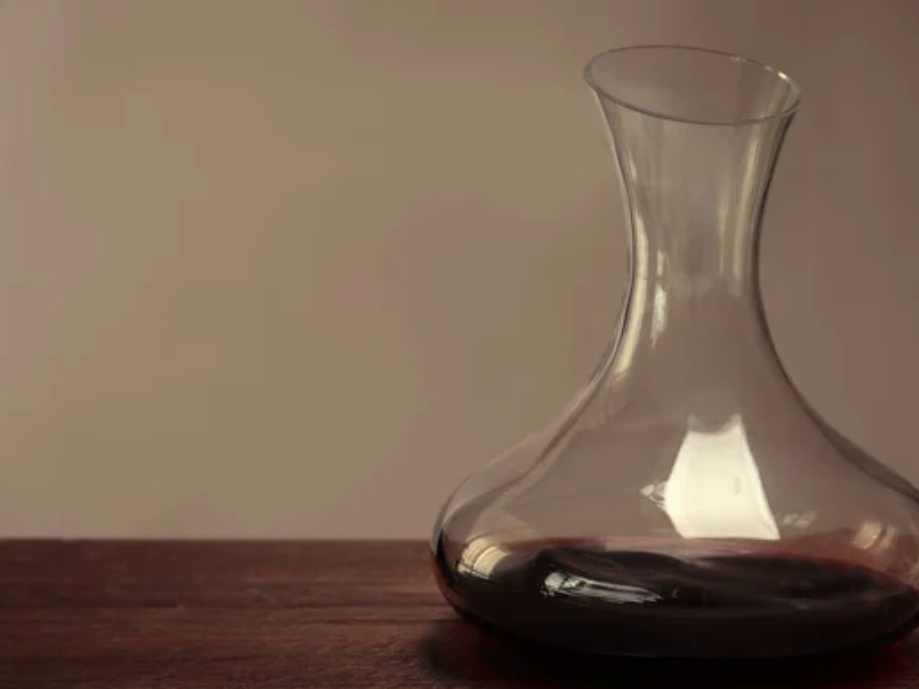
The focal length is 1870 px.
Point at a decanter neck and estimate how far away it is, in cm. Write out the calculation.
Position in the image: (693, 255)
Opposite edges: (693, 123), (697, 408)
Size in pixels = √((697 − 693)² + (408 − 123)²) = 285 px
Physical size ≈ 11.3 cm
Distance from the camera = focal length × physical size / size in pixels = 1870 × 11.3 / 285 = 74.1 cm
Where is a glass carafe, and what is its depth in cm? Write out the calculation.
Position in the image: (690, 426)
Opposite edges: (679, 47), (695, 656)
Size in pixels = √((695 − 679)² + (656 − 47)²) = 609 px
Physical size ≈ 24.0 cm
Distance from the camera = focal length × physical size / size in pixels = 1870 × 24.0 / 609 = 73.7 cm
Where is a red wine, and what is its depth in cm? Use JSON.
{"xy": [686, 604], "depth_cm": 68.8}
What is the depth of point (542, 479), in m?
0.748
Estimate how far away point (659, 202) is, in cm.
74.3
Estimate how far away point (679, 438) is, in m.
0.734
